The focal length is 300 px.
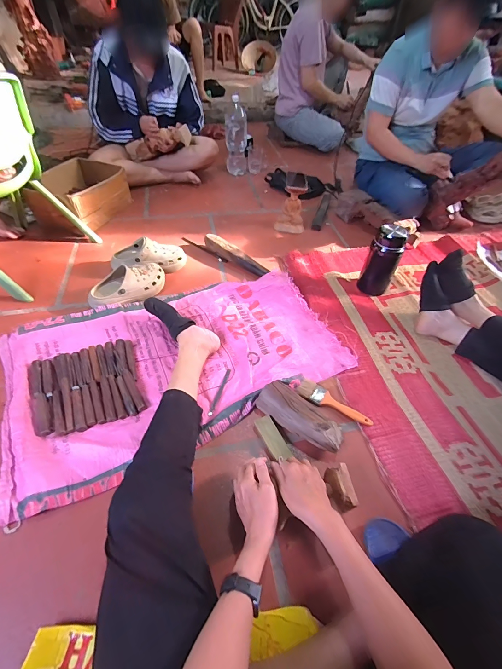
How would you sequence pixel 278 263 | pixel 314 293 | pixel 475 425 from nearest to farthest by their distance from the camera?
pixel 475 425
pixel 314 293
pixel 278 263

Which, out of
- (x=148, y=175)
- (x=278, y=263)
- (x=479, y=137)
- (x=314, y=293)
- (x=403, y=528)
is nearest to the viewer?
(x=403, y=528)

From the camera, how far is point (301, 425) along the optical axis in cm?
63.8

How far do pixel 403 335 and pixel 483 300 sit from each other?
396 millimetres

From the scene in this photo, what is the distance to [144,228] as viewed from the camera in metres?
1.224

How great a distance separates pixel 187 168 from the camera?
142.8 cm

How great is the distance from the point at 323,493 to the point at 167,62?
1.682 m

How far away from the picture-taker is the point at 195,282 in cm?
100.0

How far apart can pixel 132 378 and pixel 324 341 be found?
1.675ft

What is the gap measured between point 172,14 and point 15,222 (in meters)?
1.941

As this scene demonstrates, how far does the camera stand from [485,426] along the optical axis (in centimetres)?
71.2

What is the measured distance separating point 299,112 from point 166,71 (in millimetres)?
827

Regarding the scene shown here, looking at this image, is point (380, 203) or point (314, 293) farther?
point (380, 203)

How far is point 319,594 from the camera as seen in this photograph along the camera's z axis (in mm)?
510

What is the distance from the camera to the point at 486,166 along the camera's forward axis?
1024 mm

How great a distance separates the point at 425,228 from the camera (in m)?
1.304

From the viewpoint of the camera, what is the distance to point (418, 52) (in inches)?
40.71

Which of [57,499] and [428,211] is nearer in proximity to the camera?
[57,499]

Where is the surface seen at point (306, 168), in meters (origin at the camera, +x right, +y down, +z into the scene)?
(0.334, -1.008, 1.839)

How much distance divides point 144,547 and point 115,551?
4.2 centimetres

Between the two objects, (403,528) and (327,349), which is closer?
(403,528)

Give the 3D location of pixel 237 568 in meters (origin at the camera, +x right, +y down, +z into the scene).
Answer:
(-0.018, 0.317, 0.410)

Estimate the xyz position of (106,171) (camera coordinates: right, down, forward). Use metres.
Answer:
(-0.615, -0.693, 1.286)
